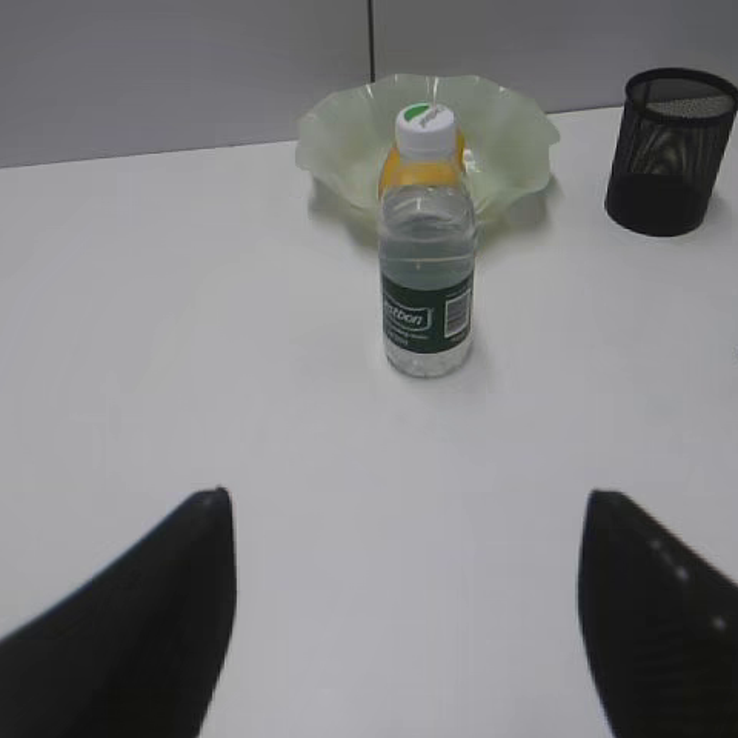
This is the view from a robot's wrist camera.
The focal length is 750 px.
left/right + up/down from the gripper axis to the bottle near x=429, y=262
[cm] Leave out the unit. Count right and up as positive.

(2.0, -3.8)

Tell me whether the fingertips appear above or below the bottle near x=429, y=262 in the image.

below

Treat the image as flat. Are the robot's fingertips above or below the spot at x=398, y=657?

above

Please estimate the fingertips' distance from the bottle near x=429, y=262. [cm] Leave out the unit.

31.9

